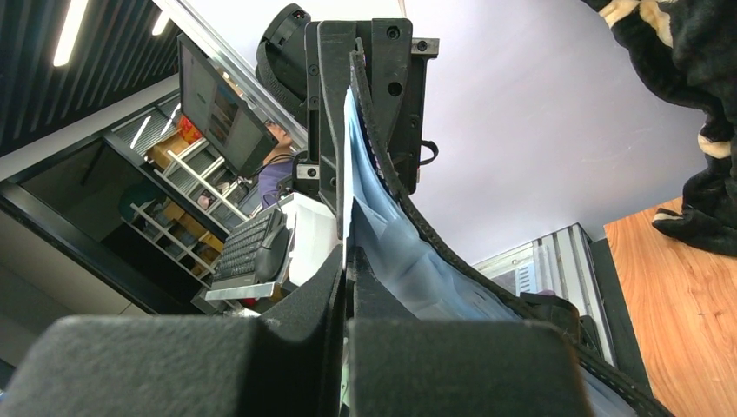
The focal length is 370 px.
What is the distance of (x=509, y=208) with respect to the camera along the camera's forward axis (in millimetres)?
716

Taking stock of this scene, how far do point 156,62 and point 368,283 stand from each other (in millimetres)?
5275

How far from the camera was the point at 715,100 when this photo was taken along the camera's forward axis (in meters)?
0.413

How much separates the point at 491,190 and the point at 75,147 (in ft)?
14.678

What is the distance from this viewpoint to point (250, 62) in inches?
26.98

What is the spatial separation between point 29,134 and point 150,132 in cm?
118.1

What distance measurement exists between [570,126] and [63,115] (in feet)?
14.845

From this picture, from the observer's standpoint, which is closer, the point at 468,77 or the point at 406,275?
the point at 406,275

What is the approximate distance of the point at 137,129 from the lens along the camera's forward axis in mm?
4341

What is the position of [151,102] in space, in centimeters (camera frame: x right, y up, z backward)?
(-259.2, 125.7, -450.9)

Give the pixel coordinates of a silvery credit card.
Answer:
(345, 165)

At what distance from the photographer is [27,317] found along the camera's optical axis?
349.0 centimetres

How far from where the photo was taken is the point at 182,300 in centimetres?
419.1

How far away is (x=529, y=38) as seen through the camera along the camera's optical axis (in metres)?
0.535

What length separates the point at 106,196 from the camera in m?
4.242

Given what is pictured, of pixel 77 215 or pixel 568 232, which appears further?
pixel 77 215

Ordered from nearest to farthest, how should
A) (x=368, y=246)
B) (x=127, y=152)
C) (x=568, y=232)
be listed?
(x=368, y=246), (x=568, y=232), (x=127, y=152)

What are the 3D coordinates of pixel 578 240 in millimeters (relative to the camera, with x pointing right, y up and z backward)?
(380, -60, -662)
